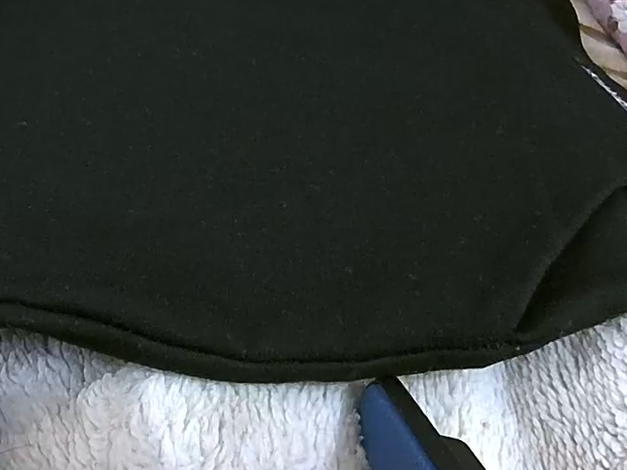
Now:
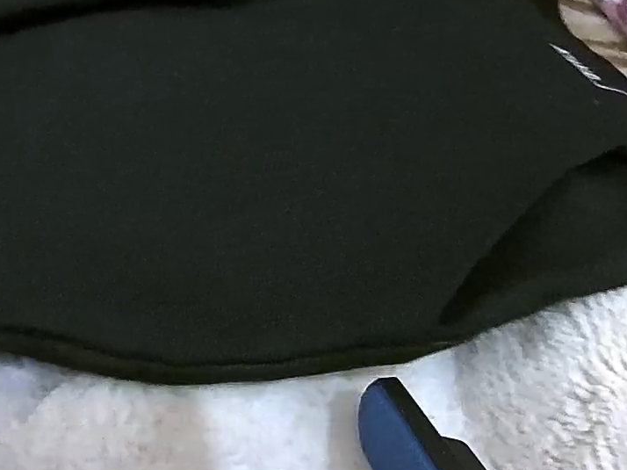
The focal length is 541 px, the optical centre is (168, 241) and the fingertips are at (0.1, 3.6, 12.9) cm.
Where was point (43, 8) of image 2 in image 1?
out of view
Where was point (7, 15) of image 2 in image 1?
out of view
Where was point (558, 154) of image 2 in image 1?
[590, 173]
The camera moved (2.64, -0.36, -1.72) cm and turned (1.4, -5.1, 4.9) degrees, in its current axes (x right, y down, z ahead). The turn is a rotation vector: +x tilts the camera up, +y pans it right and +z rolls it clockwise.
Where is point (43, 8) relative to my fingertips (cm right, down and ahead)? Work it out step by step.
In image 1: out of view, so can't triangulate
Estimated depth ≈ 25.8 cm
Right of the camera ≈ -6.5 cm
Down from the camera ≈ -12.1 cm
Offset = (right, down, depth) - fingertips = (-6.5, -12.1, 25.8) - (0.1, 3.6, 12.9) = (-6.6, -15.7, 12.9) cm
If I closed now, would that point be between the fingertips? no
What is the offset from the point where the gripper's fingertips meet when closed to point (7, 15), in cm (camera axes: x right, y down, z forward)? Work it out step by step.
In image 1: out of view, so can't triangulate
Estimated depth ≈ 26.0 cm
Right of the camera ≈ -8.5 cm
Down from the camera ≈ -12.0 cm
Offset = (right, down, depth) - fingertips = (-8.5, -12.0, 26.0) - (0.1, 3.6, 12.9) = (-8.6, -15.6, 13.1) cm
If I closed now, would that point be between the fingertips? no
